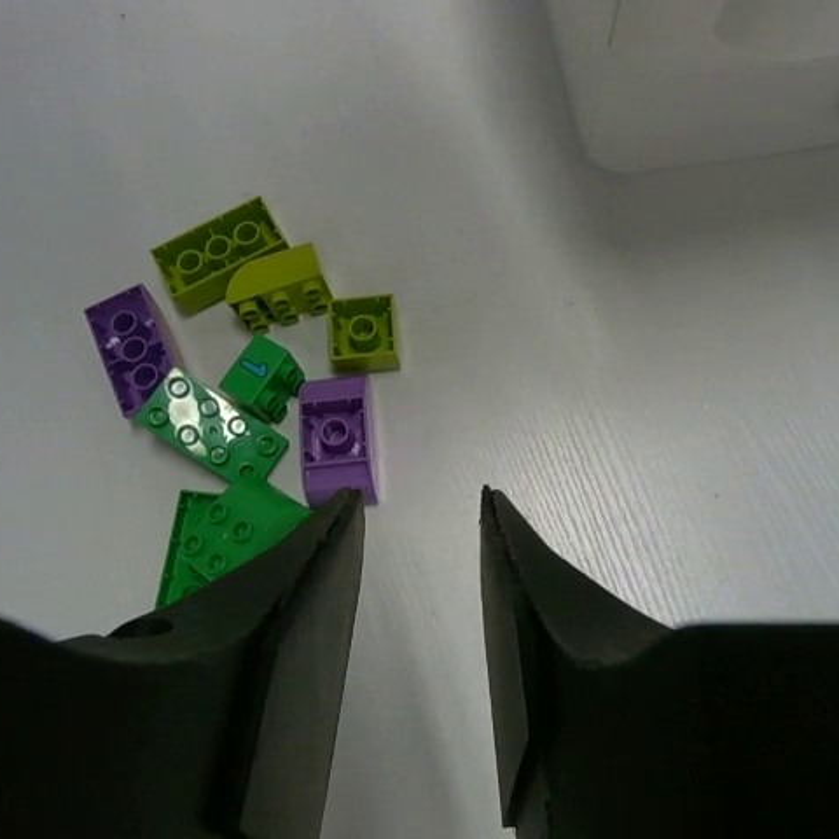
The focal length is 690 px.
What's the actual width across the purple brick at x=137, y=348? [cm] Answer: It's about 3.6 cm across.
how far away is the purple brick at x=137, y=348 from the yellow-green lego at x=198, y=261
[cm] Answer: Around 5.5 cm.
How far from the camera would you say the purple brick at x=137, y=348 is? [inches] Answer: Roughly 13.4 in.
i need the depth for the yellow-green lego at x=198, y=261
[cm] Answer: It's roughly 35.3 cm from the lens.
